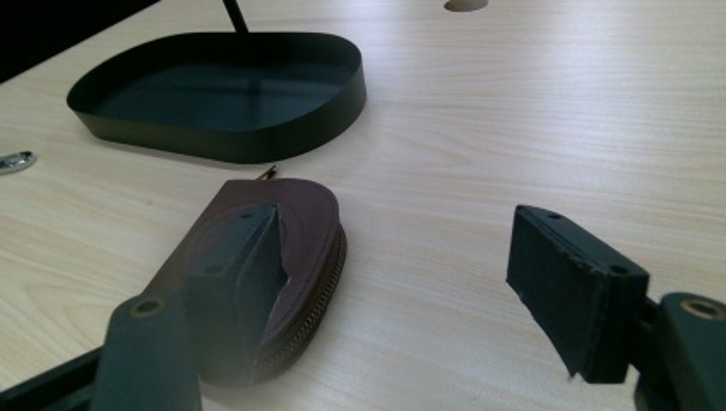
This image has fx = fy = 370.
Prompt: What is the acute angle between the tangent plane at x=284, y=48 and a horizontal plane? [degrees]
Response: 80°

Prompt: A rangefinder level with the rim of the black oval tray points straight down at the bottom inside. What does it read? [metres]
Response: 0.027 m

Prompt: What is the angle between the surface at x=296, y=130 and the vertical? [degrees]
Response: 0°

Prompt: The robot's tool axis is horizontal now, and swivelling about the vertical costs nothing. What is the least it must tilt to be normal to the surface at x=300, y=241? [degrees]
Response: 87°

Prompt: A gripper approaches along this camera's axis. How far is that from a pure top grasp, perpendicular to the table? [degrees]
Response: 44°

